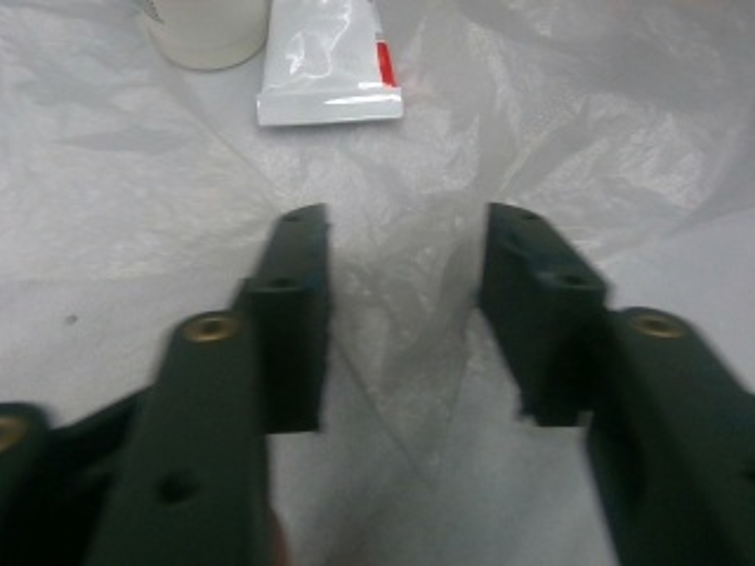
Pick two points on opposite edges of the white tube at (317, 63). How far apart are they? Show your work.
True size ≈ 3.0 cm
Endpoints: (265, 63), (390, 63)
Apparent size = 390 − 265 = 125 px
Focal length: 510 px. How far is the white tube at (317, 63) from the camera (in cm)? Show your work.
Distance from the camera = focal length × true size / apparent size = 510 × 3.0 / 125 = 12.2 cm
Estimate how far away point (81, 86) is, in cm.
12.7
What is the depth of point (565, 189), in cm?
11.7
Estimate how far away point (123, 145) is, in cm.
12.0
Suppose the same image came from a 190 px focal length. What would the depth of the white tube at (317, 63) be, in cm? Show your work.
Distance from the camera = focal length × true size / apparent size = 190 × 3.0 / 125 = 4.6 cm
